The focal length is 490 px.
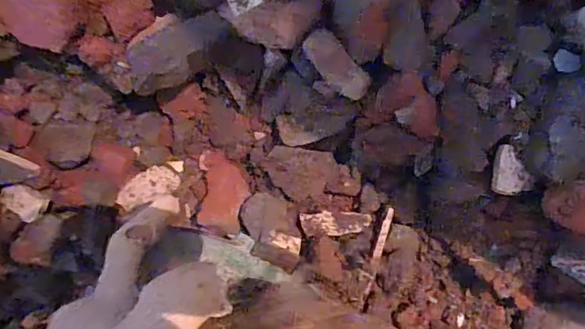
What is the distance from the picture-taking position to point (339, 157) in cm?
49.1

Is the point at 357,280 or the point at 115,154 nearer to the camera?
the point at 357,280

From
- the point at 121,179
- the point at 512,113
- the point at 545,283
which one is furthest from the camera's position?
the point at 121,179

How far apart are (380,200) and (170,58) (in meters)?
0.244

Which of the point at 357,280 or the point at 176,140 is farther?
the point at 176,140

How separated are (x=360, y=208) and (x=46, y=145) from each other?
13.03 inches

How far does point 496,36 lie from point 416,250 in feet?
0.739

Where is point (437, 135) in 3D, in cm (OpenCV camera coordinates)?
(13.6, -2.7, 44.4)

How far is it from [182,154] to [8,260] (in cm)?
20.5

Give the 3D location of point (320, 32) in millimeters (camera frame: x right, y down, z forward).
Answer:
(27, -124, 460)

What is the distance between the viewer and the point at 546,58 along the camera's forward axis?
1.360ft

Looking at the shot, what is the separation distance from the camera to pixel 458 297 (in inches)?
19.63

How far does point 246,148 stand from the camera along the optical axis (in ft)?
1.810

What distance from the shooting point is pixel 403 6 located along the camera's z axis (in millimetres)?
426

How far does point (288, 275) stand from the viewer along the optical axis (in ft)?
1.617

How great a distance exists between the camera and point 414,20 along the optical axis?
42.5 centimetres

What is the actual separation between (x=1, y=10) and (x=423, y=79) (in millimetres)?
386

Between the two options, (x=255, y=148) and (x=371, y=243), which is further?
(x=255, y=148)

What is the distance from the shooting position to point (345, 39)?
0.455 meters

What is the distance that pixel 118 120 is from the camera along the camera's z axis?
55.1 centimetres

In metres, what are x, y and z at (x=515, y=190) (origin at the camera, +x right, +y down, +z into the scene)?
(0.203, 0.023, 0.428)

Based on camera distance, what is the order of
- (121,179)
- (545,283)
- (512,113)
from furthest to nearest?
(121,179) > (545,283) > (512,113)

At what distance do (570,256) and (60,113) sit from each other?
528 mm
